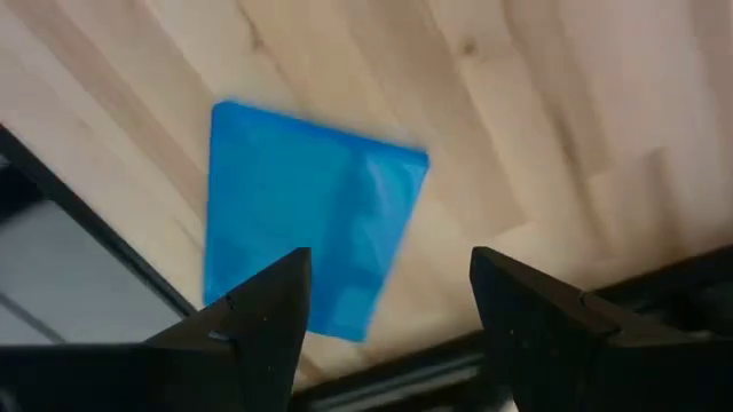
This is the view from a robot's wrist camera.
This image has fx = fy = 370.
Q: Tell me the distance from the viewpoint to the spot at (522, 223). Answer in cm.
A: 23.5 cm
Q: How far is the spot at (469, 84) from me, looking through this camera, in cm?
A: 19.9 cm
Q: Which one is deeper in the image, the spot at (423, 350) or the spot at (237, 140)?
A: the spot at (423, 350)
Q: Would you say the spot at (462, 239) sits under 45 cm away from the camera? True or false?
A: true
Q: Determine whether the spot at (391, 310) or the spot at (282, 236) is closer to the camera.
A: the spot at (282, 236)
